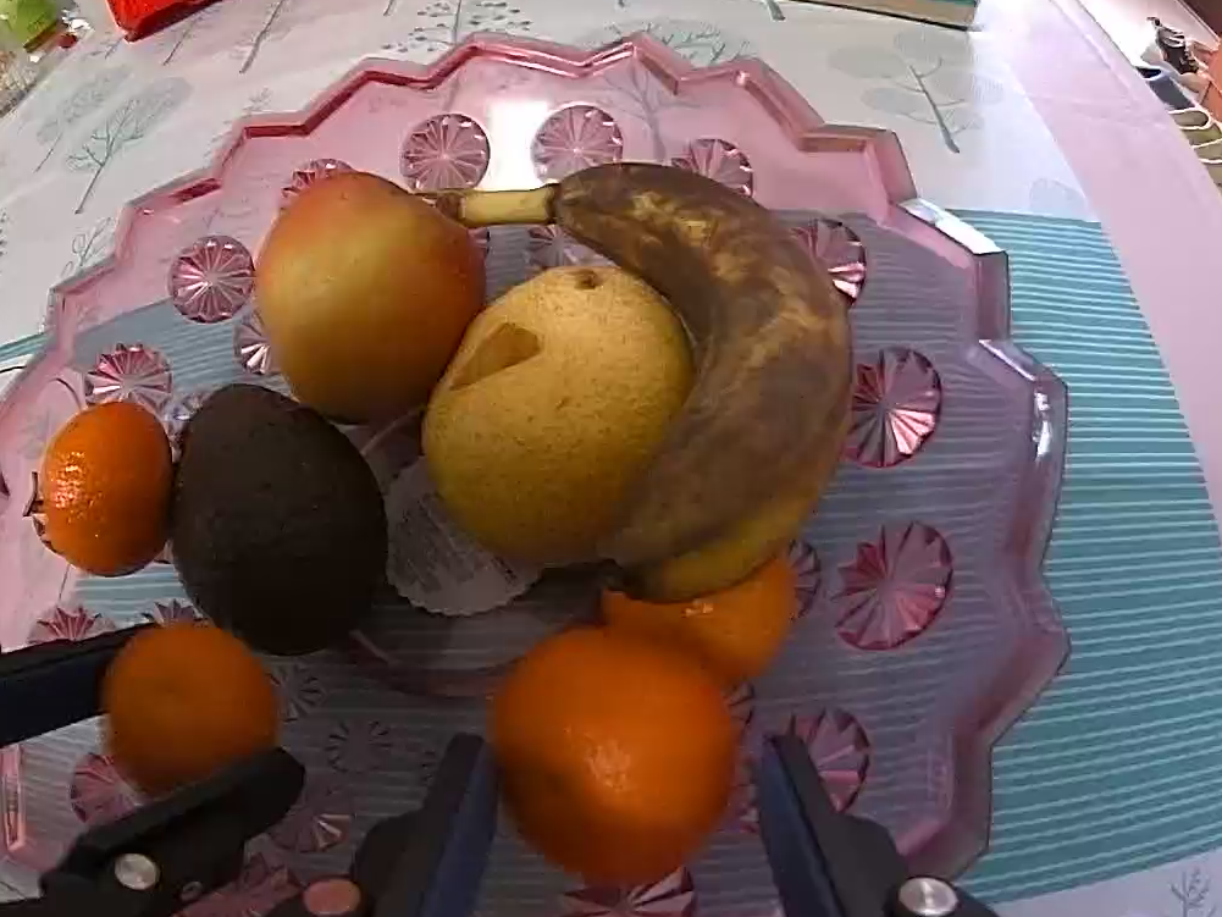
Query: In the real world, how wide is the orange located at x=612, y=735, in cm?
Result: The width of the orange located at x=612, y=735 is 4.3 cm.
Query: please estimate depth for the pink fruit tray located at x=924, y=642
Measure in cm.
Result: Relative to the camera, the pink fruit tray located at x=924, y=642 sits at a depth of 13.1 cm.
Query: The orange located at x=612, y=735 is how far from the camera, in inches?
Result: The depth of the orange located at x=612, y=735 is 4.6 in.
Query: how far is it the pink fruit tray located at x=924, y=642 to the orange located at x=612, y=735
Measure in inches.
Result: A string stretched from the pink fruit tray located at x=924, y=642 to the orange located at x=612, y=735 would measure 2.4 in.
